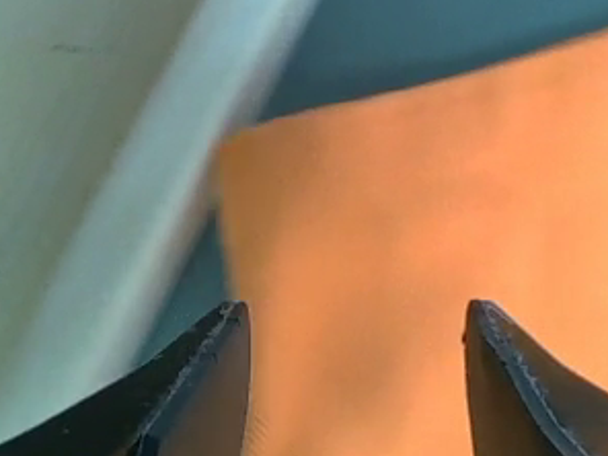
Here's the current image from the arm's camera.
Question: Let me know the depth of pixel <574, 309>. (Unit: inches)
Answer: approximately 8.4 inches

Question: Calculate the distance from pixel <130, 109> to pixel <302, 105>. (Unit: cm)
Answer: approximately 4.8 centimeters

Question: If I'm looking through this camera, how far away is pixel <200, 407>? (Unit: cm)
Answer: approximately 10.3 centimeters

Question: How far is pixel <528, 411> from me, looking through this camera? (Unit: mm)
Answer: approximately 91 millimeters

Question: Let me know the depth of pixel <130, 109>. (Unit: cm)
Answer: approximately 22.4 centimeters

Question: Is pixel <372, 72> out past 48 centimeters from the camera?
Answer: no

